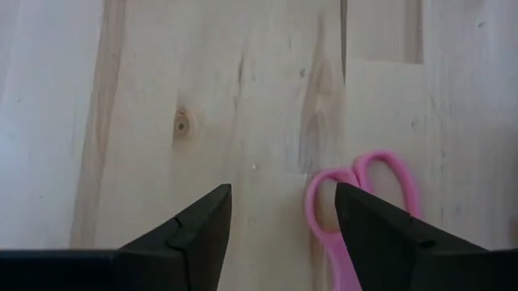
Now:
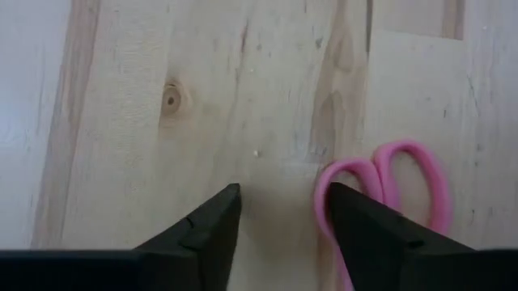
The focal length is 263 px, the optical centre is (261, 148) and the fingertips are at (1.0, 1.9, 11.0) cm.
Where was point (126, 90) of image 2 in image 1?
[143, 118]
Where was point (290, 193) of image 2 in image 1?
[283, 199]
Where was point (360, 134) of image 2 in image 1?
[341, 147]
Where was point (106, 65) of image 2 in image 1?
[127, 97]
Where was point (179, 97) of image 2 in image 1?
[188, 123]
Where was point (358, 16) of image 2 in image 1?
[334, 49]
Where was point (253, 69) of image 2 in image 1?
[249, 97]
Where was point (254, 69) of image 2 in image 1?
[250, 97]
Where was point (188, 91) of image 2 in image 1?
[196, 117]
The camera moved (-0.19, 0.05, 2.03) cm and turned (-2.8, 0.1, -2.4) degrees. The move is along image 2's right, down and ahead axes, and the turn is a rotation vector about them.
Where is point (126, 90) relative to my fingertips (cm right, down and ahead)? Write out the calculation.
In image 1: (143, 118)
Lens distortion: small
Without the rotation = (143, 118) rotated by (2.8, -0.1, 2.4) degrees = (143, 100)
Disparity in x = 143 - 126 = 17 px
Pixels from centre = 143 - 261 = -118 px
Depth = (focal length * move right - pixels from centre * move ahead) / disparity = (263 * (-0.19) - (-118) * 2.03) / 17 = (-49.97 - (-239.54)) / 17 = 189.57 / 17 = 11.2 cm
Right of the camera = (x - centre x) * depth / focal length = (126 - 261) * 11.2 / 263 = -5.7 cm
Down from the camera = (y - centre y) * depth / focal length = (90 - 148) * 11.2 / 263 = -2.5 cm
From the fingertips = (right, down, depth) - fingertips = (-5.7, -2.5, 11.2) - (1.0, 1.9, 11.0) = (-6.7, -4.4, 0.2) cm
Would the fingertips close on that exact spot? no
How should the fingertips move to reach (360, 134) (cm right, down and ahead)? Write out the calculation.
In image 1: (341, 147)
Lens distortion: small
Without the rotation = (341, 147) rotated by (2.8, -0.1, 2.4) degrees = (341, 137)
Disparity in x = 341 - 360 = -19 px
Pixels from centre = 341 - 261 = 80 px
Depth = (focal length * move right - pixels from centre * move ahead) / disparity = (263 * (-0.19) - 80 * 2.03) / (-19) = (-49.97 - 162.4) / (-19) = -212.37 / (-19) = 11.2 cm
Right of the camera = (x - centre x) * depth / focal length = (360 - 261) * 11.2 / 263 = 4.2 cm
Down from the camera = (y - centre y) * depth / focal length = (134 - 148) * 11.2 / 263 = -0.6 cm
From the fingertips = (right, down, depth) - fingertips = (4.2, -0.6, 11.2) - (1.0, 1.9, 11.0) = (3.2, -2.5, 0.2) cm
Would the fingertips close on that exact spot? no
